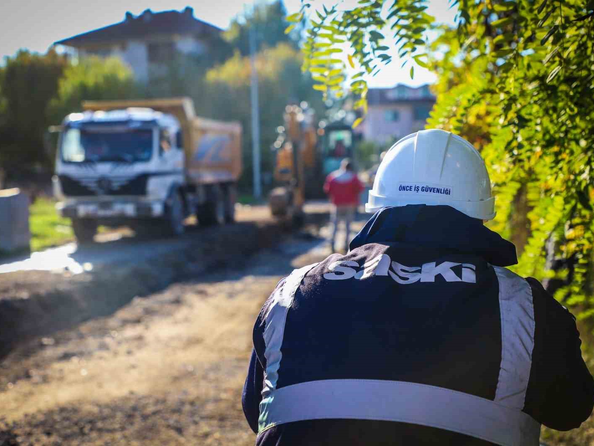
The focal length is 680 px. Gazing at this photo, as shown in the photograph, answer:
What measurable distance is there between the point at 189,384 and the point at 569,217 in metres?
4.37

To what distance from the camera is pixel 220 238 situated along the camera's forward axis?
17361 millimetres

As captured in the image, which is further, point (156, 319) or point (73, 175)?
point (73, 175)

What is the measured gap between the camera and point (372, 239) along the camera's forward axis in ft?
7.28

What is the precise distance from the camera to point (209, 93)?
39618 millimetres

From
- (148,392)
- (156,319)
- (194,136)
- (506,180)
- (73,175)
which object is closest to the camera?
(506,180)

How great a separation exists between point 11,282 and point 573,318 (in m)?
10.1

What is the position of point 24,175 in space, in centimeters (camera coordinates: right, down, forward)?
(-1465, -256, 3670)

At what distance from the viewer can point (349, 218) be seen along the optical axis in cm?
1477

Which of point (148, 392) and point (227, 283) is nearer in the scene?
point (148, 392)

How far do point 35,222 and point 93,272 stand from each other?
9099mm

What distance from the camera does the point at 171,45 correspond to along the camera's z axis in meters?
22.7

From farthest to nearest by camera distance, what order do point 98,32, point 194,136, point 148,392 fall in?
point 194,136, point 148,392, point 98,32

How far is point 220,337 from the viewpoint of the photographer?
8376 mm

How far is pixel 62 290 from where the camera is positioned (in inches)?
415

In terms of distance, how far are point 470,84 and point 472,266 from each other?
1.73 metres

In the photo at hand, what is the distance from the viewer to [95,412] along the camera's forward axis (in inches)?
227

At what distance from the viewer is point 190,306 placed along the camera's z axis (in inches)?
410

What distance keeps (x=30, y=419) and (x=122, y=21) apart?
331cm

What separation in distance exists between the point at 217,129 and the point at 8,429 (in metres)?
15.7

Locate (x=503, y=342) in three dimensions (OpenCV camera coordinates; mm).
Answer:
(570, 330, 1892)

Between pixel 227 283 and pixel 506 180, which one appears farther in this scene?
pixel 227 283

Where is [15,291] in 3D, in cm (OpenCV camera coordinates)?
(-417, 102, 1009)
